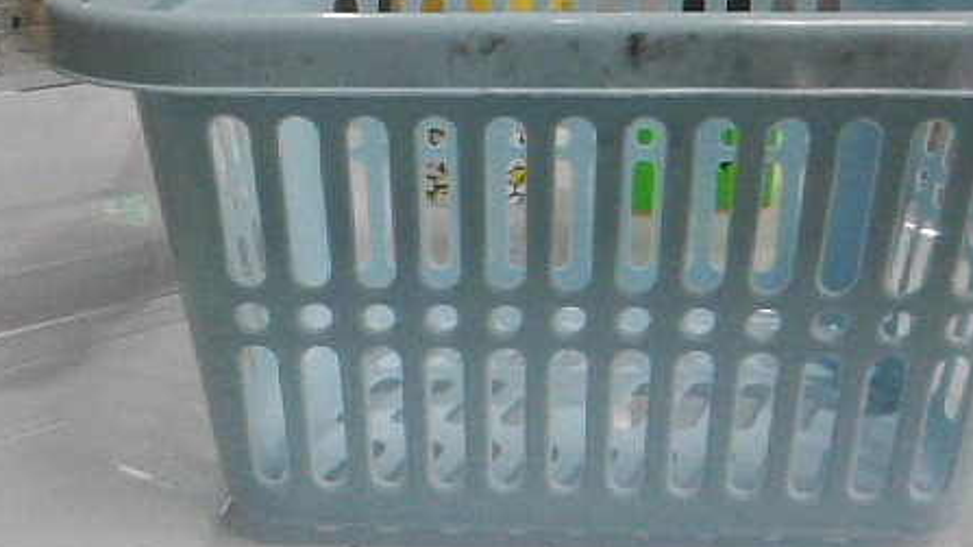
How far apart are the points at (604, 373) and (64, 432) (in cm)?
23.4
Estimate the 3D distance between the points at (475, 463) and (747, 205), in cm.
12.0
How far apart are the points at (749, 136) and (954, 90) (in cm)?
5.2
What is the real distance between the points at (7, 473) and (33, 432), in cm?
2.8
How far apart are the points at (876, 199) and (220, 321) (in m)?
0.194
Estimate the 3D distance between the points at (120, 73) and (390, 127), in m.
0.070
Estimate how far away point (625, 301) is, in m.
0.314
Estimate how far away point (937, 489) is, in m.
0.343
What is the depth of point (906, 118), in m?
0.285
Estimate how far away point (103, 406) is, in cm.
44.7
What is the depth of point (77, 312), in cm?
52.3
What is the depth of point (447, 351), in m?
0.324
